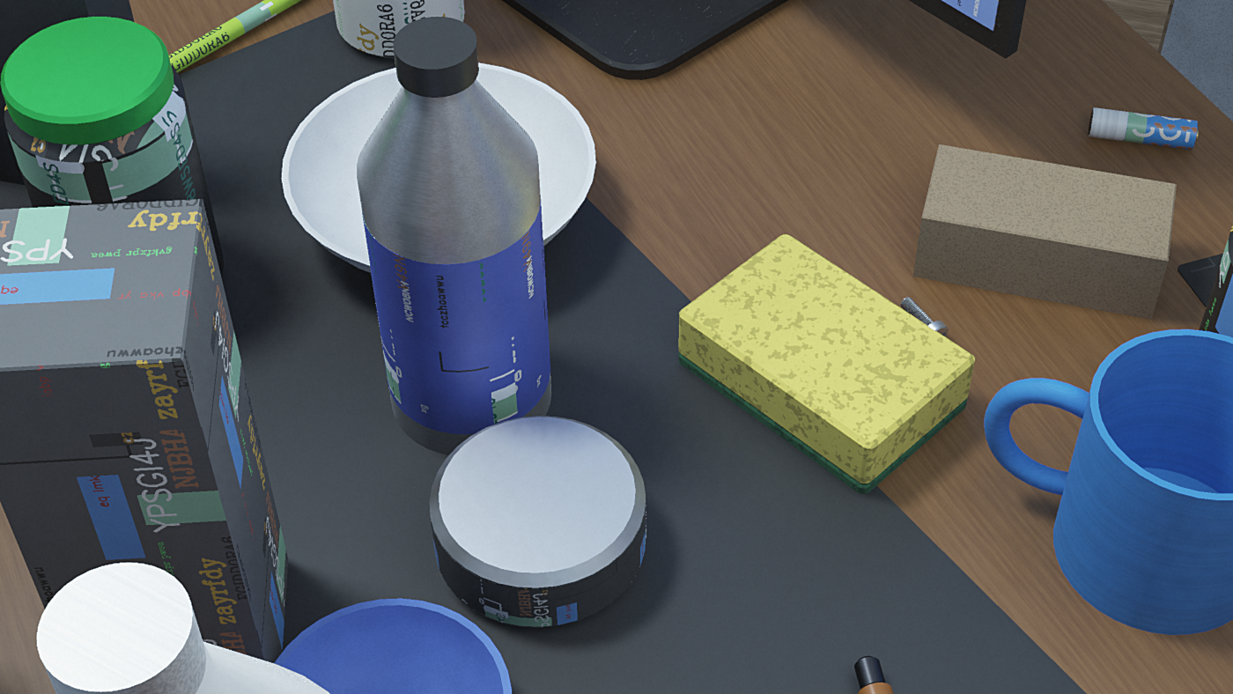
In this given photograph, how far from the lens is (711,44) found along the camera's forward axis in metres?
0.97

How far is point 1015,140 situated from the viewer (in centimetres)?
92.6

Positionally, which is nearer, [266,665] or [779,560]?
[266,665]

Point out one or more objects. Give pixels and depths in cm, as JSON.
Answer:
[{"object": "can", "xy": [538, 521], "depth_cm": 72.7}, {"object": "sponge", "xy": [824, 362], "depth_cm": 78.4}]

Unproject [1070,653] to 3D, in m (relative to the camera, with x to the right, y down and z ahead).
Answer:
(0.175, 0.118, 0.726)

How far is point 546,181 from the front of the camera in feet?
2.92

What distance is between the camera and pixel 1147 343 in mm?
722

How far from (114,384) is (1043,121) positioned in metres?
0.53

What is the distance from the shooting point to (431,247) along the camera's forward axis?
703 millimetres

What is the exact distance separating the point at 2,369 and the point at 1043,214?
467 millimetres

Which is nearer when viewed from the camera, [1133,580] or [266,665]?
[266,665]

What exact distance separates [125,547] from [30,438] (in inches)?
2.42

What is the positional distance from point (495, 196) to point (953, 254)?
24.7 centimetres

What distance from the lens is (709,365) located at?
2.655ft

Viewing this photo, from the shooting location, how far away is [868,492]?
0.78 metres

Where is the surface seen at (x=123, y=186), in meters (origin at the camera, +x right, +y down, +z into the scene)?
(-0.203, -0.066, 0.776)

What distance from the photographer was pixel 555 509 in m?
0.73

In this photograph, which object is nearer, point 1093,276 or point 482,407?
point 482,407
